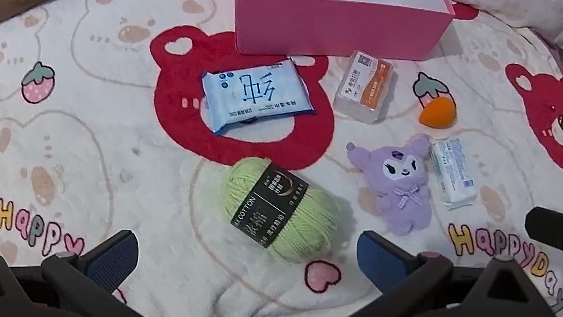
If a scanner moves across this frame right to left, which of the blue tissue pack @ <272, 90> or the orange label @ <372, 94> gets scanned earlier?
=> the orange label
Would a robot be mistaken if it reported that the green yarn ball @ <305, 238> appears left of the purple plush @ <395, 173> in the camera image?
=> no
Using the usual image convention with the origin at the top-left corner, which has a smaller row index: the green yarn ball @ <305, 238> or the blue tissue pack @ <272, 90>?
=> the blue tissue pack
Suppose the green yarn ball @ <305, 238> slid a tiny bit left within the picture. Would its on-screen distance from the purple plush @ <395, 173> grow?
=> yes
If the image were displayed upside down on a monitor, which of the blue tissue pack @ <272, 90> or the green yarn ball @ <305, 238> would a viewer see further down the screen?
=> the blue tissue pack
